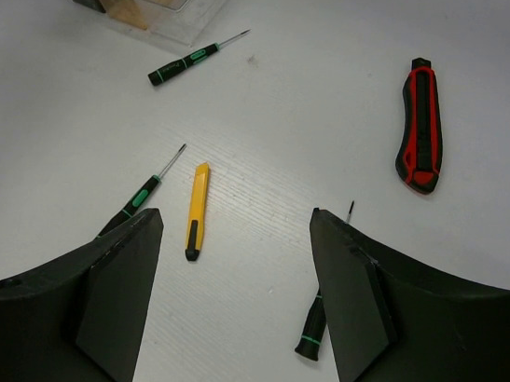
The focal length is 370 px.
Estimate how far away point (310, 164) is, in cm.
37.7
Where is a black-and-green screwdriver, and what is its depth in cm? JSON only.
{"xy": [169, 71], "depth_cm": 45.2}
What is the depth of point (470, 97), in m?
0.39
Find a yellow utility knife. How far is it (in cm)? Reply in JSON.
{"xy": [202, 171], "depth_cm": 38.3}
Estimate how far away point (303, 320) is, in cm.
31.1
